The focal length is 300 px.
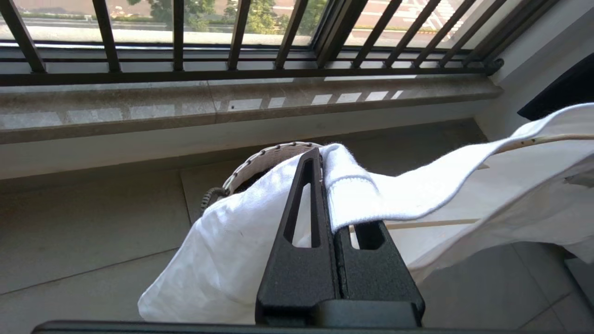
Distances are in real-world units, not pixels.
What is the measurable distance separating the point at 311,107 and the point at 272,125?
0.413 feet

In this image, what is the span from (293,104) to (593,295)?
1.39 meters

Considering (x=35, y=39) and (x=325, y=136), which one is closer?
(x=35, y=39)

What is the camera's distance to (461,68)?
111.1 centimetres

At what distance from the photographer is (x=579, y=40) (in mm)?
995

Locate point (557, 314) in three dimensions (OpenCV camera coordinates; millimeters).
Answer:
(995, 544, 1135)

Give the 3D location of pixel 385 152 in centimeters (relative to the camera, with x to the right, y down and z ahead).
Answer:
(36.8, -7.7, 124.9)

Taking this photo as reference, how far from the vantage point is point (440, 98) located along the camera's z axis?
1085mm

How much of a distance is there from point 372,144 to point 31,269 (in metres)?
1.14

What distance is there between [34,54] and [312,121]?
2.182 feet

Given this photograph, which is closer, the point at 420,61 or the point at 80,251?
the point at 80,251

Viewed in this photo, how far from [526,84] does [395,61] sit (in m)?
0.59

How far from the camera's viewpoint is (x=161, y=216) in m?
0.85

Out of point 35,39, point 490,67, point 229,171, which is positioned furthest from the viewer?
point 490,67

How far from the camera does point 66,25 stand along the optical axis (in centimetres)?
59.2

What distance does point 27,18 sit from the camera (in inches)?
21.80

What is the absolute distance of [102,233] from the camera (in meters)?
0.79

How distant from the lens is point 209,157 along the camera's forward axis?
927 mm

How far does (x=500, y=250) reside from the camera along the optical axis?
119.8 centimetres

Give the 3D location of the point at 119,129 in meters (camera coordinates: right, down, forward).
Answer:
(-0.396, -0.094, 0.670)

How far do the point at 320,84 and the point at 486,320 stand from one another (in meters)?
0.98

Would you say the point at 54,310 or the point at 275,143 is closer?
the point at 54,310

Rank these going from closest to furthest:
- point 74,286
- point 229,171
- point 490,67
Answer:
1. point 74,286
2. point 229,171
3. point 490,67
